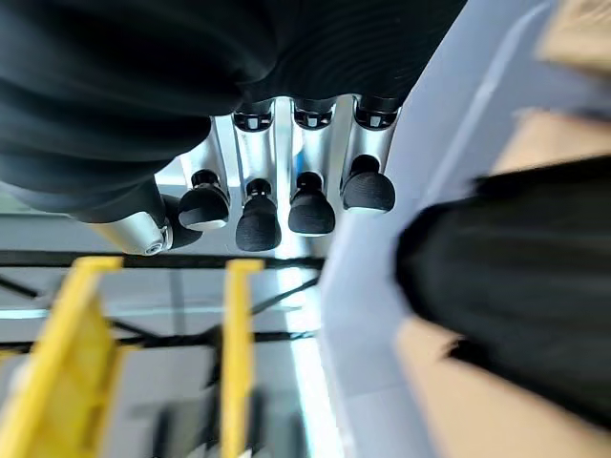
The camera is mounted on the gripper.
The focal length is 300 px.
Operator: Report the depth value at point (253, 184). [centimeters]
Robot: 12.7 centimeters.
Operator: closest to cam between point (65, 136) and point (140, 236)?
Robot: Point (65, 136).
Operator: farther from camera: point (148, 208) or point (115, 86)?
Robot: Point (148, 208).
